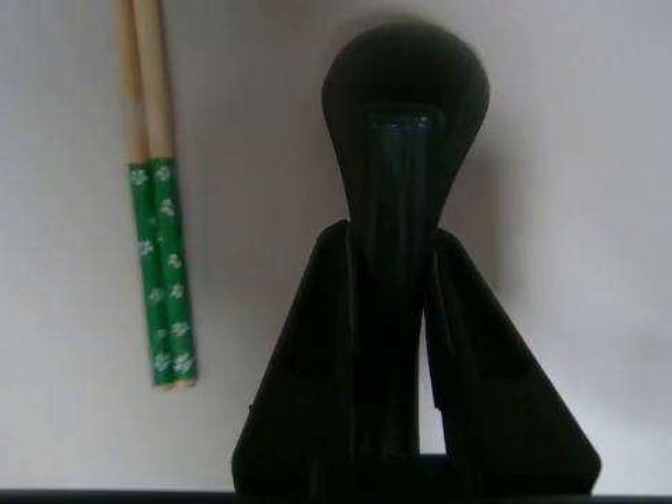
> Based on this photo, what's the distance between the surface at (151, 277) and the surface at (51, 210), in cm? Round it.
About 5 cm, straight-line.
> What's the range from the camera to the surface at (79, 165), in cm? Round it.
I'd estimate 16 cm.
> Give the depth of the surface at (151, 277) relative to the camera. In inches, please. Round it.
6 in or so.
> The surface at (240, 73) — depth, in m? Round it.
0.15 m.
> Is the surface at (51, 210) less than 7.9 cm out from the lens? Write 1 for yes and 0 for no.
0
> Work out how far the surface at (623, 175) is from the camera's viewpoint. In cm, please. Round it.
It's about 15 cm away.
